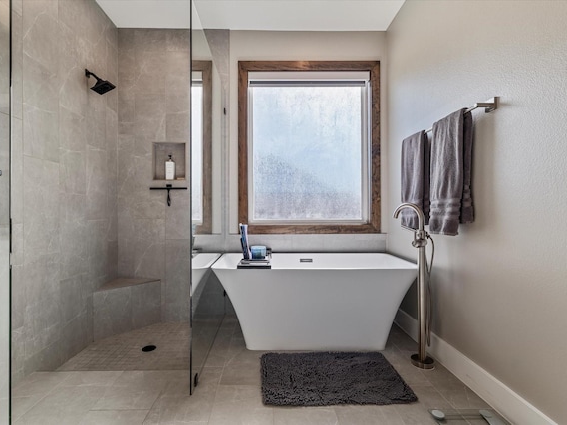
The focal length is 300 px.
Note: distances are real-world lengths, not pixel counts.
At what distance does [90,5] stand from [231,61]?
3.87 ft

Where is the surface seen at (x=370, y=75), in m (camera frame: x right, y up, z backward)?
(0.82, 1.30, -2.85)

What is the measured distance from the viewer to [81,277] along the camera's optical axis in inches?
86.3

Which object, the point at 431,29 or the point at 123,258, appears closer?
the point at 431,29

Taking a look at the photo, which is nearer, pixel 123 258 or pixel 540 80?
pixel 540 80

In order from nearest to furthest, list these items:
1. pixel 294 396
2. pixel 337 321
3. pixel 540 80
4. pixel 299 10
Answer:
1. pixel 540 80
2. pixel 294 396
3. pixel 337 321
4. pixel 299 10

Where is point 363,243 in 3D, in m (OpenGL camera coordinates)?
(0.75, -0.29, -2.83)

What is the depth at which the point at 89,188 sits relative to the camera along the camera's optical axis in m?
2.30

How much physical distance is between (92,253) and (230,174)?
1.32m

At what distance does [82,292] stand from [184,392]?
122cm

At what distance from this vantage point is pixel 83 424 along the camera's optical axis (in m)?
1.33

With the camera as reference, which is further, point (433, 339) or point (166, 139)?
point (166, 139)

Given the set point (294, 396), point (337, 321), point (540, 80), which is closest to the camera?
point (540, 80)

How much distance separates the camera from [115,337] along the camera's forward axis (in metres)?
2.33

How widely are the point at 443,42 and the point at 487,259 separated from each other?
4.52ft

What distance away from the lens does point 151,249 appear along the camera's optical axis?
8.76ft

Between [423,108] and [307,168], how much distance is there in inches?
43.2

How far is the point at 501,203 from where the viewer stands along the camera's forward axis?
1.48 metres

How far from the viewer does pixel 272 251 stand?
110 inches

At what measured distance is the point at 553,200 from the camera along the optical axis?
1230mm

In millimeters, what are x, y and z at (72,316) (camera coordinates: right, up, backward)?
(-1512, -741, -2068)

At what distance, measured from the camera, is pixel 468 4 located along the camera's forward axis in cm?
170

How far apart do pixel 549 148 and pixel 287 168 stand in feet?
6.38
